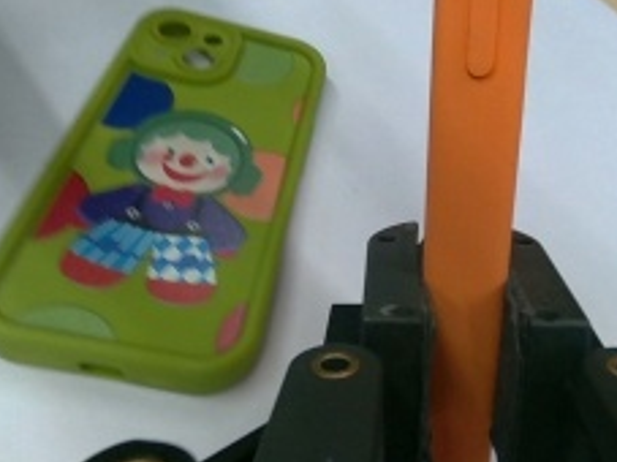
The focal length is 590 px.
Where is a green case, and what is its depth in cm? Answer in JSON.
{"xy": [126, 286], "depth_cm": 16.2}
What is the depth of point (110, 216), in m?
0.174
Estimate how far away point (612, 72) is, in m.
0.315
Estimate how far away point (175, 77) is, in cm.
21.5
